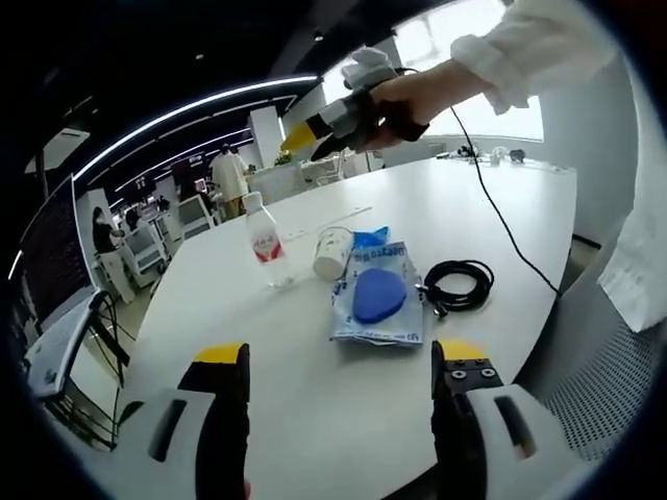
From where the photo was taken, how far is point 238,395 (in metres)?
0.064

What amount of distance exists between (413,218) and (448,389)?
52.6 cm

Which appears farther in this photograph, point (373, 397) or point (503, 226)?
point (503, 226)

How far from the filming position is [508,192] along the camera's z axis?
23.12 inches

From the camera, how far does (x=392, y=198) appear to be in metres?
0.736

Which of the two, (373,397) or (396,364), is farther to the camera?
(396,364)

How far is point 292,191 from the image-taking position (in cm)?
181.0

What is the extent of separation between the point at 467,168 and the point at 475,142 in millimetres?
1511

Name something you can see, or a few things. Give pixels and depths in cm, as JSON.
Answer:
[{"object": "blue-and-white packet", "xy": [377, 335], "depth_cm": 23.2}, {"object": "white bench", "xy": [313, 418], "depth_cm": 16.7}]

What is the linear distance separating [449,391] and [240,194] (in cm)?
295.2

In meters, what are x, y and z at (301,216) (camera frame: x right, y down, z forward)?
(-0.138, -0.113, 0.775)

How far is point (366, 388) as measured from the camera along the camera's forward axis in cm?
19.1

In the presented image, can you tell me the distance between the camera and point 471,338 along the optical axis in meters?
0.206

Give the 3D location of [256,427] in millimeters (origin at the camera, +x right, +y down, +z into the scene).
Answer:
(-87, 187, 159)

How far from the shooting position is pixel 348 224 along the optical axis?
1.966 feet

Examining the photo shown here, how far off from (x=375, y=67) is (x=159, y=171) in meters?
6.601

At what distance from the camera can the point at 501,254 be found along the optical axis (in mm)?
321

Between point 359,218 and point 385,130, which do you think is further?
point 359,218
